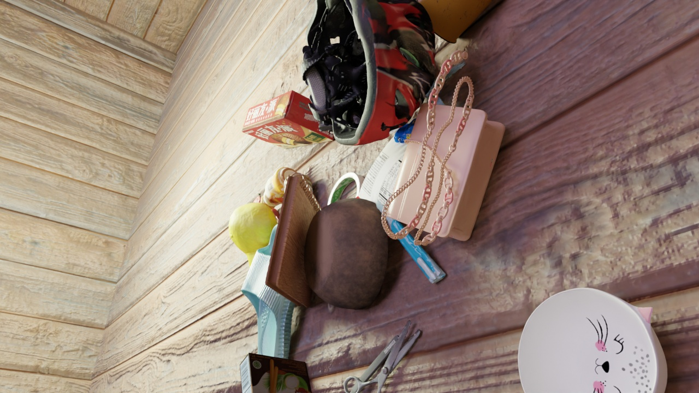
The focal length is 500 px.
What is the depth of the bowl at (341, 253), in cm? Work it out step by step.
Opposite edges: (346, 198), (346, 308)
Real size: about 15.9 cm
Size in pixels = 308 - 198 = 110 px
Distance from the camera = focal length * real size / size in pixels = 500 * 15.9 / 110 = 72.3 cm
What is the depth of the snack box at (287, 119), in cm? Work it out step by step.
Opposite edges: (242, 128), (333, 139)
Real size: about 19.0 cm
Size in pixels = sqrt((333 - 242)^2 + (139 - 128)^2) = 92 px
Distance from the camera = focal length * real size / size in pixels = 500 * 19.0 / 92 = 103.3 cm
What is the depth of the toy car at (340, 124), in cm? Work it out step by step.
Opposite edges: (317, 119), (361, 115)
Real size: about 7.9 cm
Size in pixels = sqrt((361 - 317)^2 + (119 - 115)^2) = 44 px
Distance from the camera = focal length * real size / size in pixels = 500 * 7.9 / 44 = 89.8 cm
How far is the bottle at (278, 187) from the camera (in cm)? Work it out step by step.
Opposite edges: (285, 166), (268, 206)
Real size: about 8.9 cm
Size in pixels = sqrt((285 - 268)^2 + (206 - 166)^2) = 43 px
Distance from the camera = focal length * real size / size in pixels = 500 * 8.9 / 43 = 103.5 cm
